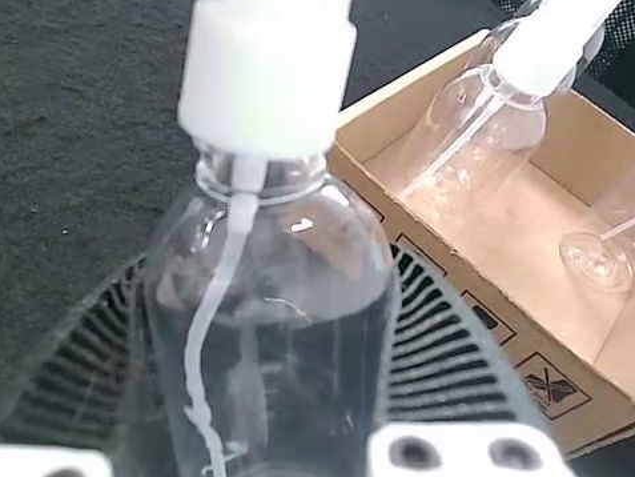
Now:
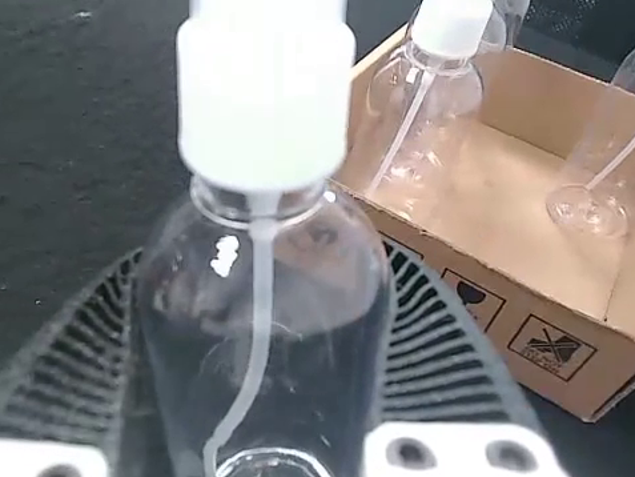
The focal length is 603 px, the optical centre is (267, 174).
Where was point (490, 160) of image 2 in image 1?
[515, 189]
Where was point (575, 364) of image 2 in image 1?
[565, 407]
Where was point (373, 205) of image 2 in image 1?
[410, 214]
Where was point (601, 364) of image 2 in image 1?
[589, 412]
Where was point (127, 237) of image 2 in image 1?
[157, 185]
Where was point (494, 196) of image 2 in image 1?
[513, 225]
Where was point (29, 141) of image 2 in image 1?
[76, 67]
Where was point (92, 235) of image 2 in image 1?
[125, 175]
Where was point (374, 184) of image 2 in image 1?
[408, 190]
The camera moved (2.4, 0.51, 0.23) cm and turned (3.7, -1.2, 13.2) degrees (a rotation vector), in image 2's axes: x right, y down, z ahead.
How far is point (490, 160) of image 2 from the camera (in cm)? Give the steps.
In image 1: (515, 189)
Lens distortion: small
With the camera's turn undone = (515, 189) rotated by (-3.7, 1.2, -13.2) degrees = (531, 169)
Disparity in x = 531 - 490 = 41 px
Pixels from centre = 531 - 267 = 264 px
Depth = (focal length * move right - pixels from centre * move ahead) / disparity = (603 * 2.4 - 264 * 0.23) / 41 = (1447.2 - 60.72) / 41 = 1386.48 / 41 = 33.8 cm
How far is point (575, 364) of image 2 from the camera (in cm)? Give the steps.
In image 1: (565, 407)
Lens distortion: small
With the camera's turn undone = (565, 407) rotated by (-3.7, 1.2, -13.2) degrees = (640, 376)
Disparity in x = 640 - 575 = 65 px
Pixels from centre = 640 - 267 = 373 px
Depth = (focal length * move right - pixels from centre * move ahead) / disparity = (603 * 2.4 - 373 * 0.23) / 65 = (1447.2 - 85.79) / 65 = 1361.41 / 65 = 20.9 cm
